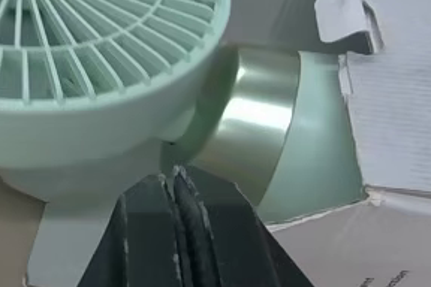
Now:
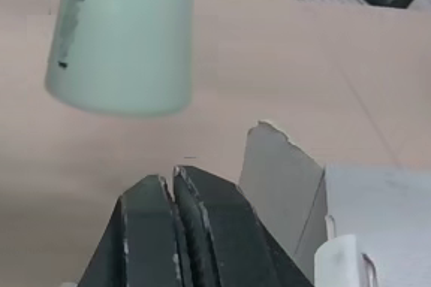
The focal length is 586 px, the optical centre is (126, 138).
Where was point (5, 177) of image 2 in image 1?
out of view
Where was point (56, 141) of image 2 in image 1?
out of view
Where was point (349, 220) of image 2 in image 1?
out of view
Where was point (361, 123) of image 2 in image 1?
out of view
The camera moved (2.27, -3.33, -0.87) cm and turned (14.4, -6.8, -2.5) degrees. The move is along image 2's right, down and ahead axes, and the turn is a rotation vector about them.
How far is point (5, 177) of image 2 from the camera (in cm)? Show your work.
Same point in image 1: out of view, so can't triangulate
Depth ≈ 34.7 cm
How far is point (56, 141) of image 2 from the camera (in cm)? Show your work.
Same point in image 1: out of view, so can't triangulate
Depth ≈ 38.3 cm
